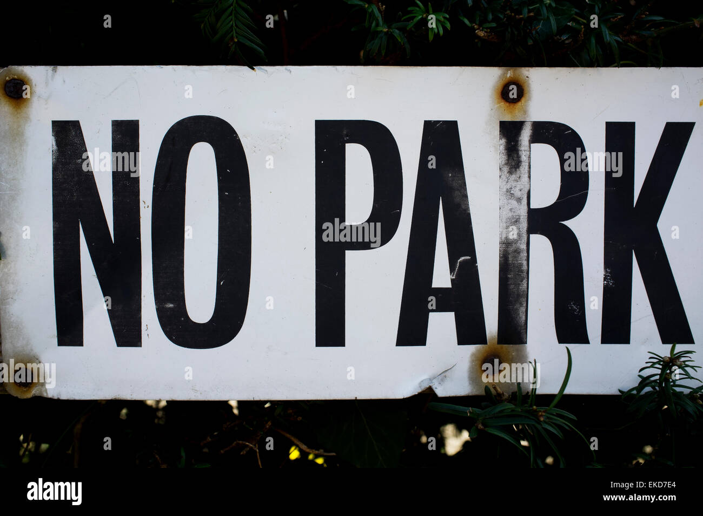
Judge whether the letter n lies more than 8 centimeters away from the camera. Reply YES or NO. YES
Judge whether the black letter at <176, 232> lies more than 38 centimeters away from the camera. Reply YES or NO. NO
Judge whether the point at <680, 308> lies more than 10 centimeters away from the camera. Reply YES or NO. YES
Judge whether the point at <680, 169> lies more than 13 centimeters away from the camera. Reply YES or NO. YES
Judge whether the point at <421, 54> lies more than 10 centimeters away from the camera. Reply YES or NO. YES
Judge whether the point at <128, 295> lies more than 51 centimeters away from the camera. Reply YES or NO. NO
